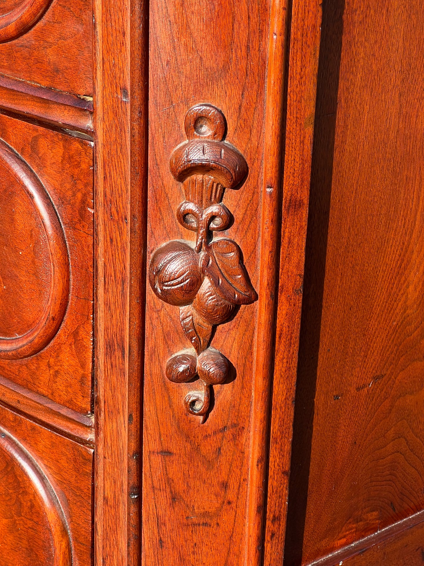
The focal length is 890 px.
Give the true size of the carved leaf at 229,273 along its longest axis. I need it in centimeters. Format: JSON Answer: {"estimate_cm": 4.1}
I need the width of the carved leaf at 229,273. I need it in centimeters. Format: JSON Answer: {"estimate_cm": 2.2}
From this photo, how wide is the carved finial knob at 207,157 (centimeters)? Format: JSON Answer: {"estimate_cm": 4.1}
